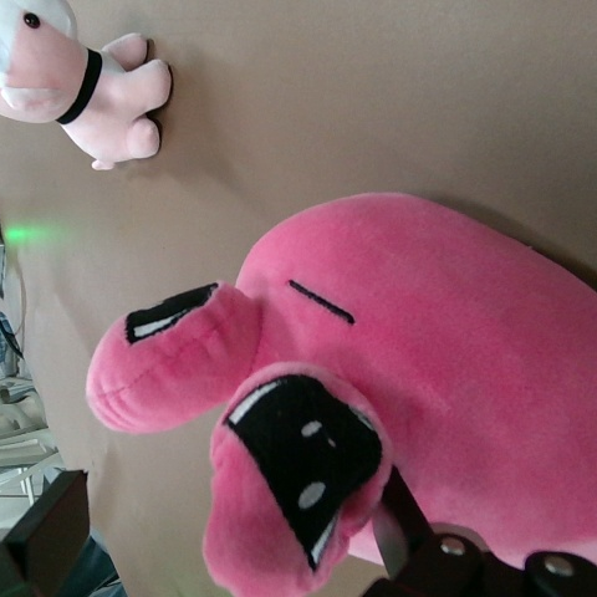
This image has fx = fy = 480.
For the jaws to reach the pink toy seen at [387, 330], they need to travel 2.0 inches to the right, 2.0 inches up and 0.0 inches back.
